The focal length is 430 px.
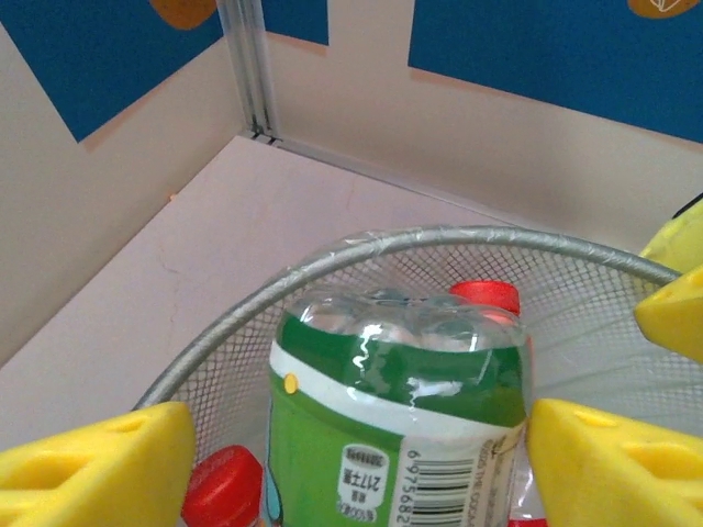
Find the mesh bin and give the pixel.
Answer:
(439, 240)

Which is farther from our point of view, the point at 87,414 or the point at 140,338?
the point at 140,338

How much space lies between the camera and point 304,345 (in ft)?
0.305

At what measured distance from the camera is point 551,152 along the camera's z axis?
53.2cm

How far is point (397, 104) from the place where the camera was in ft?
1.907

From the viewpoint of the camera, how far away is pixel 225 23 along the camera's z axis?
0.565m

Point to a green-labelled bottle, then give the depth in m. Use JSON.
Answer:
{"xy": [395, 407], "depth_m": 0.081}

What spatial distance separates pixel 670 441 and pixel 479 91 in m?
0.516

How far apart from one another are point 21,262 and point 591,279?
501 mm

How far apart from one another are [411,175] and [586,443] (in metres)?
0.611

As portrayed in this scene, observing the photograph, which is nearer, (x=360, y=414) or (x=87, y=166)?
(x=360, y=414)

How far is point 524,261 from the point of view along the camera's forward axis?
0.181m

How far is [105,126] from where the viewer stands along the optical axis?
464mm

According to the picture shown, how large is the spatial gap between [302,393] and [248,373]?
3.42 inches

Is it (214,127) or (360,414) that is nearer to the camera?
(360,414)

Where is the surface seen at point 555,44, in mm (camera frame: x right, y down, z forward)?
(212, -228, 446)

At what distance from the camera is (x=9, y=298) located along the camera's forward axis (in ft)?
1.416

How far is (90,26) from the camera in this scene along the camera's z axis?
412 millimetres

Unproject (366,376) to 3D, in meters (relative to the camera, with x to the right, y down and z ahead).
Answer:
(0.003, 0.022, 0.084)
